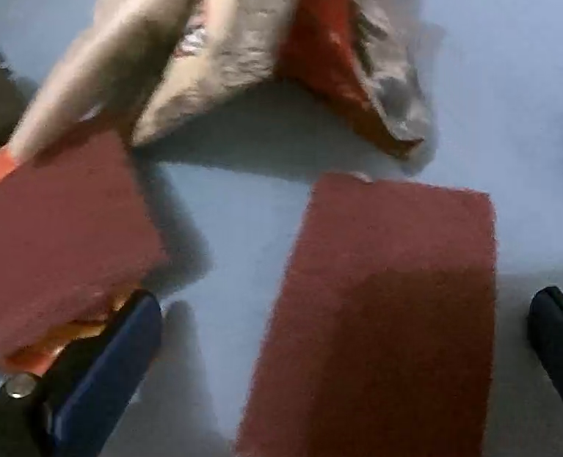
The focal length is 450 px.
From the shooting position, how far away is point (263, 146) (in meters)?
0.15

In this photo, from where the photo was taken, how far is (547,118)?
14.2cm

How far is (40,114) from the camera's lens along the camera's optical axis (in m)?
0.12

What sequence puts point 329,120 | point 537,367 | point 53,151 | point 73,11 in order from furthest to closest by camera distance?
1. point 73,11
2. point 329,120
3. point 53,151
4. point 537,367

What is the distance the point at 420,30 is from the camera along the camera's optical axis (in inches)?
6.83

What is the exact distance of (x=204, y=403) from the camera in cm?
11.4

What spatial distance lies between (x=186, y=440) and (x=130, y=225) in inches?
2.34

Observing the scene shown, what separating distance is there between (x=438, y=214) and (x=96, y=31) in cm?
10.9

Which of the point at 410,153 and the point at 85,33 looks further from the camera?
the point at 410,153

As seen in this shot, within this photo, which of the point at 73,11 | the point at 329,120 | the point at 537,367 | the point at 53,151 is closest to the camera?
the point at 537,367

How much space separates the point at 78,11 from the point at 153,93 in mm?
143

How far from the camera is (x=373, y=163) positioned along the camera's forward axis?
0.473 ft

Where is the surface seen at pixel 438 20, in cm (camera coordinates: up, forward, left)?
(9.1, 17.6, -6.8)

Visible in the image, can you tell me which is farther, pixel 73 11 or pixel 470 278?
pixel 73 11

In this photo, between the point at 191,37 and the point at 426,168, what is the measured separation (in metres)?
0.08

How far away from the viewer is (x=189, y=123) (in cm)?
16.3

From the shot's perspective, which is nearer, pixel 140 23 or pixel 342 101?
pixel 140 23

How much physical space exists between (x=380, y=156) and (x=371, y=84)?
3.6cm

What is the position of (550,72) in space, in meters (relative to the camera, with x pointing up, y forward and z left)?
(0.061, 0.152, -0.109)

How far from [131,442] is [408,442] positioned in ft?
0.24

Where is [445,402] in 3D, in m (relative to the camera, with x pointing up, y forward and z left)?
(-0.041, 0.094, -0.036)

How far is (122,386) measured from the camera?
0.09 metres

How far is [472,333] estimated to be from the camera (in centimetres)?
10.1
